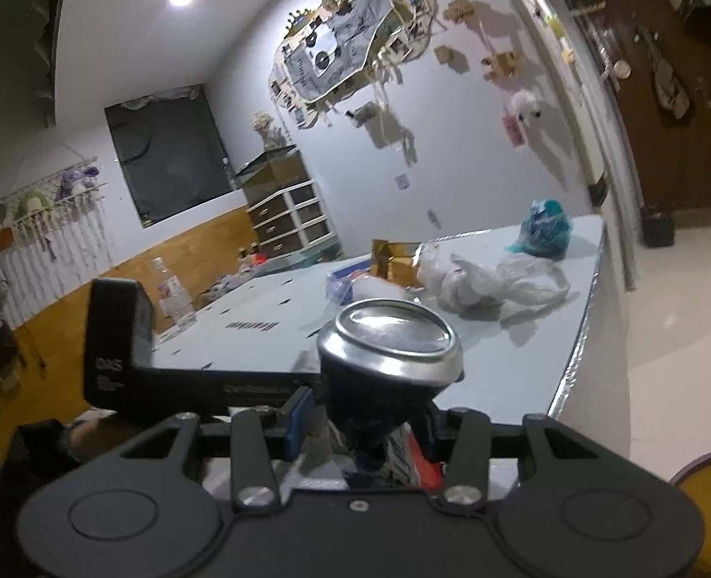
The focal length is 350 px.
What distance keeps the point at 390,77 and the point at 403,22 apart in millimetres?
230

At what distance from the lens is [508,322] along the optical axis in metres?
0.305

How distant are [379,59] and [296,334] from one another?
112.4cm

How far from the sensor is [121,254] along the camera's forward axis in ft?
4.988

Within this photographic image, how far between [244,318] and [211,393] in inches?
25.02

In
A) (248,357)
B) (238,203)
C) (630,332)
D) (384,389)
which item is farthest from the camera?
(238,203)

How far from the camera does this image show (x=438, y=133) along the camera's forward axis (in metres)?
1.145

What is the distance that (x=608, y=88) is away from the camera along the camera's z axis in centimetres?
187.7

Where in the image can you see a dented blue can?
[388,358]

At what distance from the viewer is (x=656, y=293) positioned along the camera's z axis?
4.398 ft

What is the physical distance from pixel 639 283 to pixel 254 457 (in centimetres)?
214.9

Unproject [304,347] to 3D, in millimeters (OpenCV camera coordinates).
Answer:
(-68, 78, 464)

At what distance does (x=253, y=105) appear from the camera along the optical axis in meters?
1.696

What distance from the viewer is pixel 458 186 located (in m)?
1.193

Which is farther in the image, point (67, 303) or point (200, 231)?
point (200, 231)

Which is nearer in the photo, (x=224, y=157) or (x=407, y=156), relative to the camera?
(x=407, y=156)

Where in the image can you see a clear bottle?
(173, 292)

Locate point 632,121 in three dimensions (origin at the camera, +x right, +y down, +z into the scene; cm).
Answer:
(219.8, -138.4, 193.4)

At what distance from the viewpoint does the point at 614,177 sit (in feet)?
4.447
